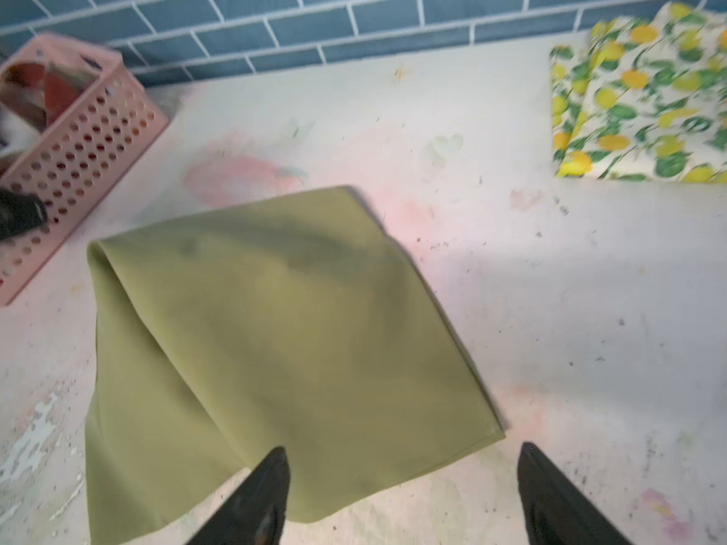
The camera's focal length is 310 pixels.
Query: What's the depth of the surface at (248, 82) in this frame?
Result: 48.6 centimeters
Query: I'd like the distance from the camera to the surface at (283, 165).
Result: 39.3 centimeters
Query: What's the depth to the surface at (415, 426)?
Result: 22.5 centimeters
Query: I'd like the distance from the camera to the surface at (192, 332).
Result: 21.3 centimeters
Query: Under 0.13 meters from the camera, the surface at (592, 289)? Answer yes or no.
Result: no
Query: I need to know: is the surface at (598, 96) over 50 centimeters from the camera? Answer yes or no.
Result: no
